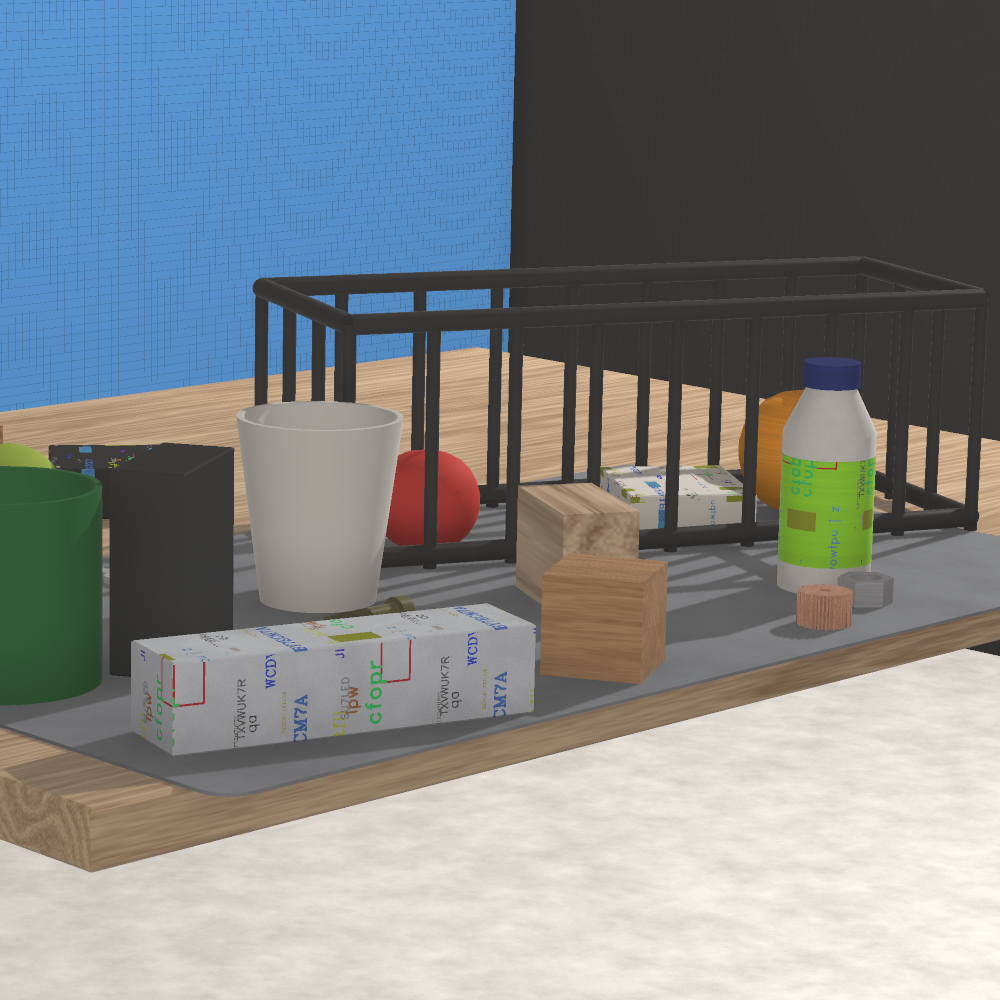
Operator: As seen in the photo, which lies farther from the camera: the point at 921,697 or the box near 330,678?
Robot: the point at 921,697
Operator: How far into the scene is the gear near 824,607, counting from the camera?
Robot: about 1.77 m
Operator: Where along the depth axis is the bottle near 826,478, counting from the camera?
Robot: about 1.84 m
Operator: I'd like the distance from the camera to the point at 157,537.
Robot: about 1.64 m
Operator: Give the depth of the point at 285,372 relative to the camera.
Robot: about 1.94 m
Operator: What distance is there between the box near 330,678 and the point at 82,485?
Robot: about 0.18 m
Operator: i need the depth for the point at 326,464
Robot: about 1.76 m
